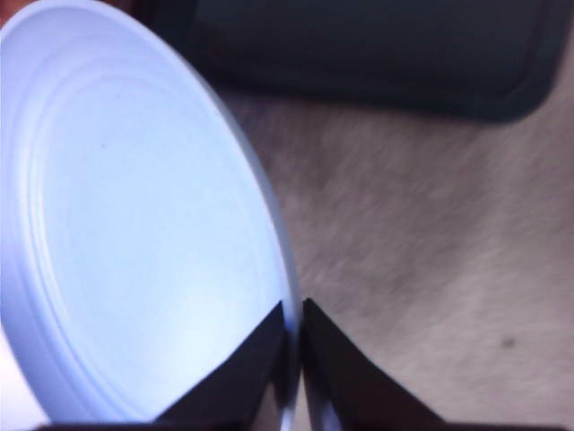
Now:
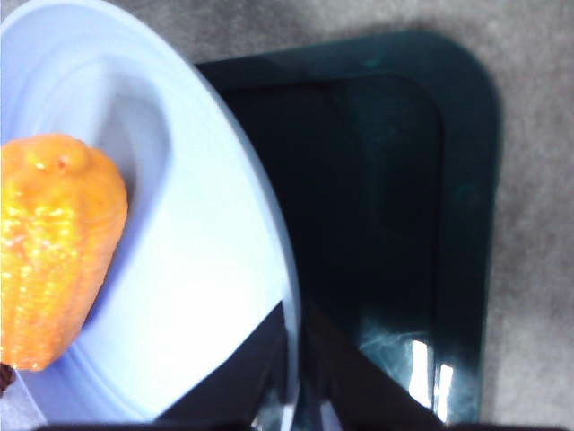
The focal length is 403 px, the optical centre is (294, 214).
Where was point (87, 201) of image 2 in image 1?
out of view
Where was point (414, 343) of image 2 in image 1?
out of view
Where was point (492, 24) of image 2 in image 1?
out of view
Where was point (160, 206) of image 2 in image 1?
out of view
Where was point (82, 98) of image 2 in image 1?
out of view
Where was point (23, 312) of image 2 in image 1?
out of view
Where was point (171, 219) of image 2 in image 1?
out of view
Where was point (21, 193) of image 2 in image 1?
out of view
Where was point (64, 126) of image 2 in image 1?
out of view
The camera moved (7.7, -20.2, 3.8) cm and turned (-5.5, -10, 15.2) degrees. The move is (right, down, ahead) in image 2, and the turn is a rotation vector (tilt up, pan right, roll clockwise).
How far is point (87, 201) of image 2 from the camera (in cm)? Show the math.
Match in image 1: out of view, so can't triangulate
Depth by eye: about 12.9 cm
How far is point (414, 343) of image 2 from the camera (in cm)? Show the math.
Match in image 1: out of view, so can't triangulate
Depth by eye: about 11.8 cm
